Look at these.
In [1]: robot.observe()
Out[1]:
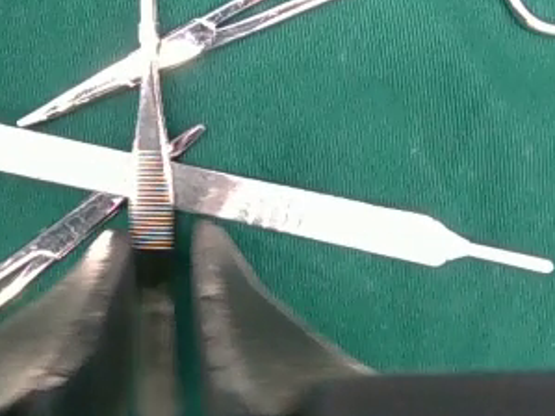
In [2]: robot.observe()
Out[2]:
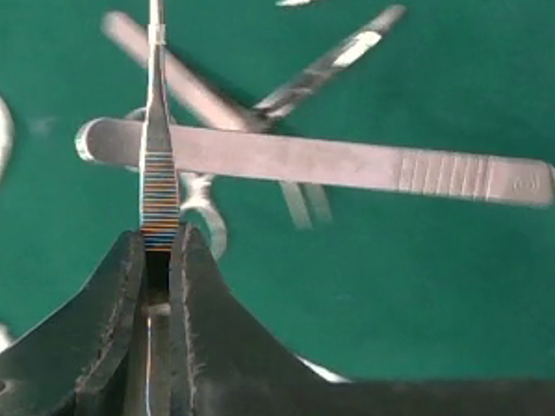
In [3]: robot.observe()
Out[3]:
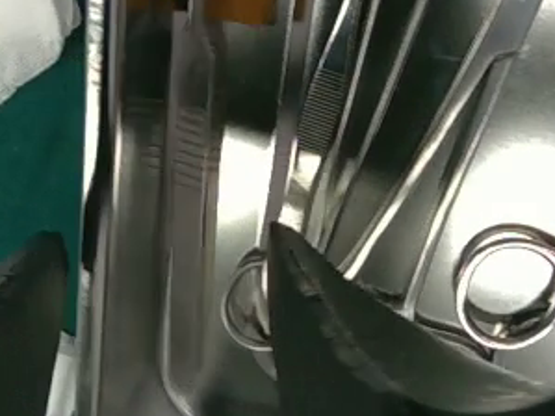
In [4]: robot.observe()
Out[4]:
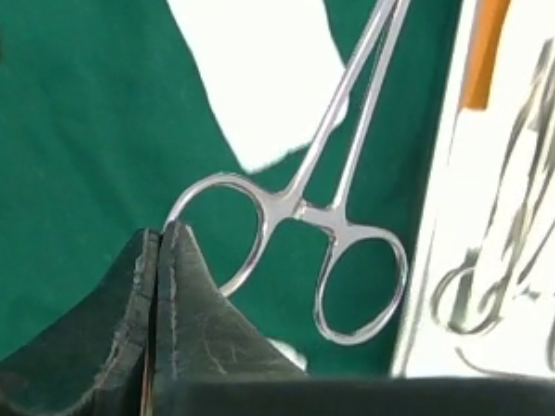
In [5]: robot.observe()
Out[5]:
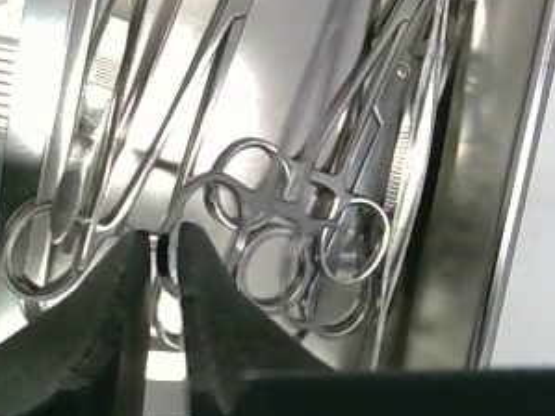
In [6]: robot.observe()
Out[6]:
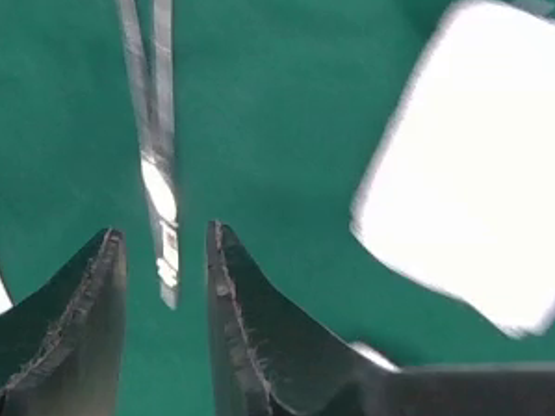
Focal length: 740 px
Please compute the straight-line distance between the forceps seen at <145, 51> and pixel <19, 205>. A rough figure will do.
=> 62 mm.
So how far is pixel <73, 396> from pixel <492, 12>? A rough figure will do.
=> 128 mm.
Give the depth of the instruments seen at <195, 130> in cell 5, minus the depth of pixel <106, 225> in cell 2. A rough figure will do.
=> -81 mm.
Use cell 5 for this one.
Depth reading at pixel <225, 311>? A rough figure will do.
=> 99 mm.
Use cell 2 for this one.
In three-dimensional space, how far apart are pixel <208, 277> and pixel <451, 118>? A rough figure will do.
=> 109 mm.
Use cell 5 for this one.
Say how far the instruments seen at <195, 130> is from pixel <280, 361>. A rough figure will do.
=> 137 mm.
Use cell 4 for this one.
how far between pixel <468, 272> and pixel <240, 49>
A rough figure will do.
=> 122 mm.
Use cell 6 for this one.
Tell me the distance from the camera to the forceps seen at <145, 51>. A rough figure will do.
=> 195 mm.
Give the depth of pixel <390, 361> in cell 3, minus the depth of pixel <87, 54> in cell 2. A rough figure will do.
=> -200 mm.
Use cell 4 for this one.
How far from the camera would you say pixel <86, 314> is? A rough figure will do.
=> 97 mm.
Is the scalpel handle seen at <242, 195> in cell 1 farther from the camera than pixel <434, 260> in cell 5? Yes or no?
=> No.
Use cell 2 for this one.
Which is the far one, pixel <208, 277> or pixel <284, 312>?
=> Pixel <284, 312>.
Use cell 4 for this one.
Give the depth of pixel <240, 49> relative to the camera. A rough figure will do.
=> 280 mm.
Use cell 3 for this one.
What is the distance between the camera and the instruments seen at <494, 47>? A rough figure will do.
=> 155 mm.
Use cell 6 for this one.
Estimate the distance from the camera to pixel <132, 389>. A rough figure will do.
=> 226 mm.
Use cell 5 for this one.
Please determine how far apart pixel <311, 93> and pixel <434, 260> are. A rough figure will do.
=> 65 mm.
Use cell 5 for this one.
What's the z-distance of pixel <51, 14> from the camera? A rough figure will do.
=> 190 mm.
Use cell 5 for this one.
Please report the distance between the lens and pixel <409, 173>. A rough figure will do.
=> 241 mm.
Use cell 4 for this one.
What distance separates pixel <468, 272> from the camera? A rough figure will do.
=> 293 mm.
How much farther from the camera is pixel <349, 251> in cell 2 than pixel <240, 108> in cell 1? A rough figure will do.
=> 81 mm.
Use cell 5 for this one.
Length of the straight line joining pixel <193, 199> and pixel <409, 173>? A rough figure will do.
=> 71 mm.
